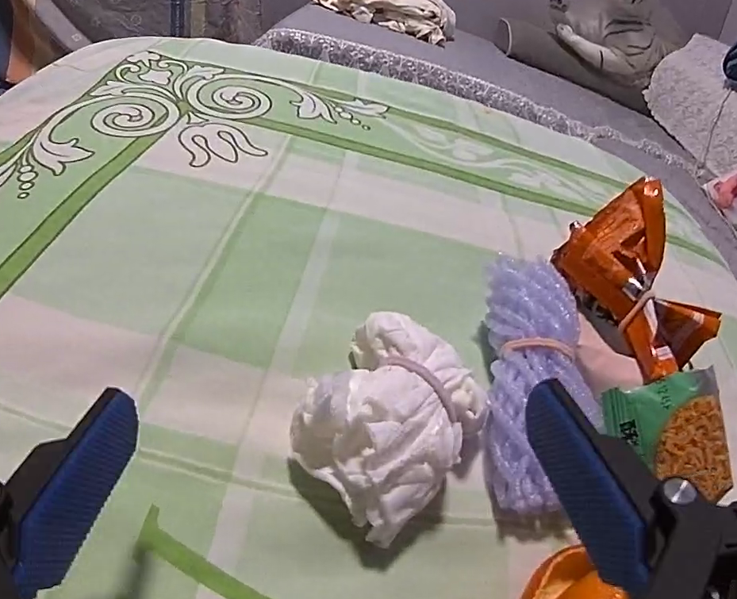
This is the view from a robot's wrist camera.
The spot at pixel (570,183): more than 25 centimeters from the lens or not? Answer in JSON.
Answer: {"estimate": true}
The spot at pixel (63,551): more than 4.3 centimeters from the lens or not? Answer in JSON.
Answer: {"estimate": true}
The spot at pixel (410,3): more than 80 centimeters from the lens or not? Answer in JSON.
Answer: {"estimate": true}
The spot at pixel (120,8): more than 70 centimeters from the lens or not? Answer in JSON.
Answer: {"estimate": true}
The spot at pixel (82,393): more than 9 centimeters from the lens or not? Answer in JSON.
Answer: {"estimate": true}
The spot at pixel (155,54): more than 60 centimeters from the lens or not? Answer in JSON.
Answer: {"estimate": false}
